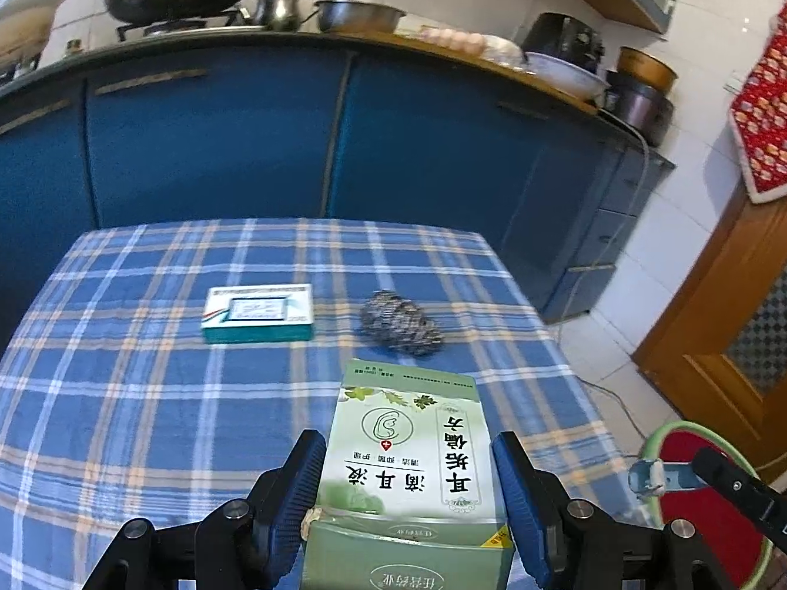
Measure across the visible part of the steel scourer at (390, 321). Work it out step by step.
Physical size ≈ 7.0 cm
Edges: (360, 312), (443, 337)
Size in the image = √((443 - 360)² + (337 - 312)²) = 87 px
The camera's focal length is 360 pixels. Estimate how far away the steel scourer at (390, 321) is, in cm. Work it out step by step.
Distance from the camera = focal length · physical size / size in the image = 360 · 7.0 / 87 = 29.0 cm
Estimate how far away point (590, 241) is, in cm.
109.4
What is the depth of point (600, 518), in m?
0.070
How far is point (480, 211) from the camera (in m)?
0.757
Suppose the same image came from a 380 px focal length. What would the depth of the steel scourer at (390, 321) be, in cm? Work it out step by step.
Distance from the camera = focal length · physical size / size in the image = 380 · 7.0 / 87 = 30.6 cm
